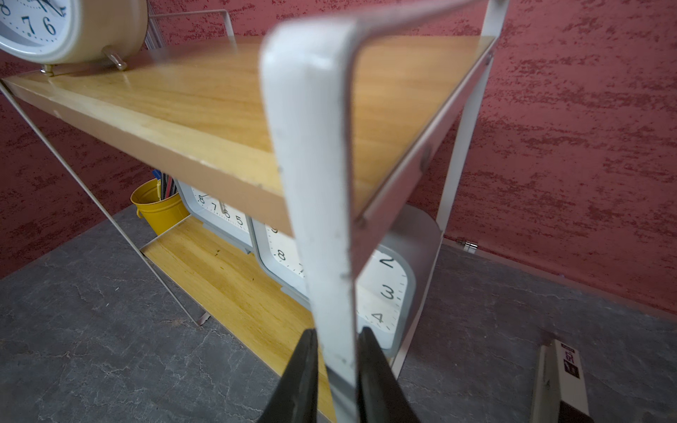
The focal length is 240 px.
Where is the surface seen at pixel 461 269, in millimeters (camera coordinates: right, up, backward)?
(225, -104, -422)

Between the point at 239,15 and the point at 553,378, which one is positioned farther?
the point at 239,15

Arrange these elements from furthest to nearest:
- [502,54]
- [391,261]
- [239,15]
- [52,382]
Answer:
[239,15] → [52,382] → [502,54] → [391,261]

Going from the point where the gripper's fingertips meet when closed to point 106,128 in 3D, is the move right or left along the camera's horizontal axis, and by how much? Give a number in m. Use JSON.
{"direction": "left", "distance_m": 0.089}

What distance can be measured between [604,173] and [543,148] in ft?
0.253

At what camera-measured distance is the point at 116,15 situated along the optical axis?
14.5 centimetres

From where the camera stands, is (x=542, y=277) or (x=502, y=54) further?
(x=542, y=277)

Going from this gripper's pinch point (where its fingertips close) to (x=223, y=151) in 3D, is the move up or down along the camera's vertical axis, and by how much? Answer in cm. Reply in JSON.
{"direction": "up", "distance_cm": 6.5}

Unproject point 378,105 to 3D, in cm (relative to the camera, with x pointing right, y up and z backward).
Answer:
(1.4, 3.1, -7.9)

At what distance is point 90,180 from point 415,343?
796mm

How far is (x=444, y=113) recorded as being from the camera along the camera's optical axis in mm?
73

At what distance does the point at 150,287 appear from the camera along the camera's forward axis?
43.1cm

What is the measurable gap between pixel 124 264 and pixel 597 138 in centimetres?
80.0

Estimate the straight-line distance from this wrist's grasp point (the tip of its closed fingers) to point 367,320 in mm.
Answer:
96

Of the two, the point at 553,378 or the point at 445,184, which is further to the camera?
the point at 553,378

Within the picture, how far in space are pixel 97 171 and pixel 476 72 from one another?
81.3 cm

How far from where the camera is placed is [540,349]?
31.7cm

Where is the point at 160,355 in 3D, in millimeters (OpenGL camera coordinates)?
(-252, -202, -345)

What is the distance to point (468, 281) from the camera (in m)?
0.404

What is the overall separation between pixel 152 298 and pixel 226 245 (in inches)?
10.28

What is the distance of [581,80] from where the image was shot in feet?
0.924

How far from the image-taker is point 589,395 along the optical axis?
0.284m

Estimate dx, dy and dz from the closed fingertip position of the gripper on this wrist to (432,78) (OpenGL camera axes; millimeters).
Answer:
(39, 100, -1)

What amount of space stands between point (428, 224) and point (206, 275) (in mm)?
224

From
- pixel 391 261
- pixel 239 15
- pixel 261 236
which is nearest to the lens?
pixel 391 261

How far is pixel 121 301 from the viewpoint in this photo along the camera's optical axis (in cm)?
41.3

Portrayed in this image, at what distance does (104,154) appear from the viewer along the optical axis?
0.595m
